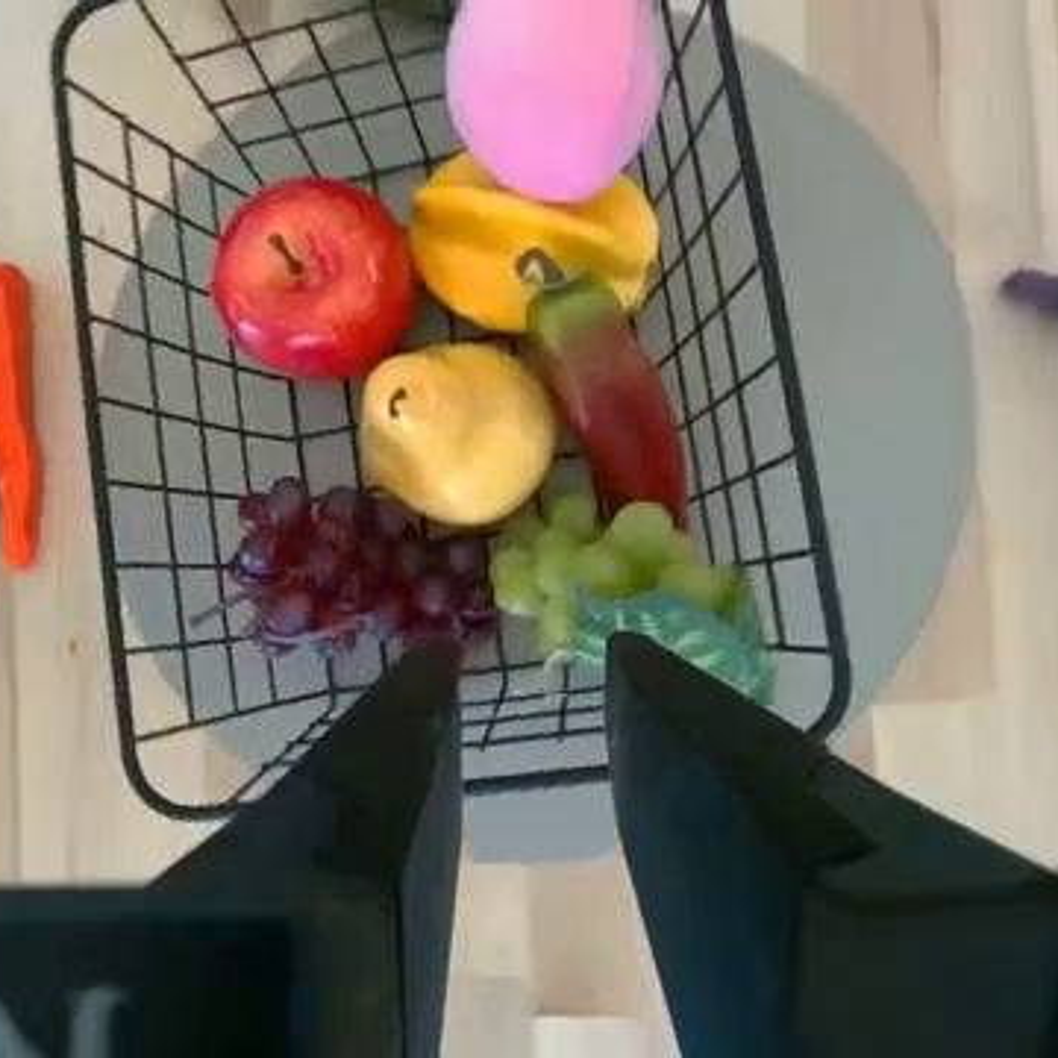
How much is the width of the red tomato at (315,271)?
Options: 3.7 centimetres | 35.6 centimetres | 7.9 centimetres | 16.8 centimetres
7.9 centimetres
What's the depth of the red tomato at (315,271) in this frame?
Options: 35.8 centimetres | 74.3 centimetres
35.8 centimetres
